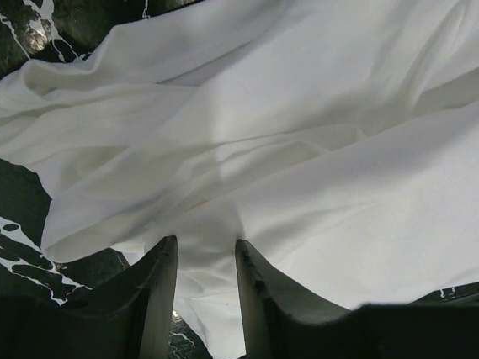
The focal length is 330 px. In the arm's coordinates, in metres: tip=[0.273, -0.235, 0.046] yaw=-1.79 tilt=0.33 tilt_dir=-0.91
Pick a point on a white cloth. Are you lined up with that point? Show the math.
White cloth: pixel (306, 129)
Spot straight below the gripper: (205, 243)
Offset right in the picture ~ 0.048 m
Offset up in the picture ~ 0.047 m
Picture right, in the arm's axes = (cos(yaw), sin(yaw)) = (cos(-1.79), sin(-1.79)) = (-0.217, -0.976)
Picture up, in the arm's axes = (-sin(yaw), cos(yaw)) = (0.976, -0.217)
Move = offset right * picture right + offset up * picture up = 0.048 * (-0.217, -0.976) + 0.047 * (0.976, -0.217) = (0.035, -0.057) m
New position = tip + move = (0.273, -0.235) + (0.035, -0.057) = (0.308, -0.292) m
Length of the move = sqrt(0.035**2 + (-0.057)**2) = 0.067 m
Lined up (within 0.02 m)? 0.067 >= 0.02, so no
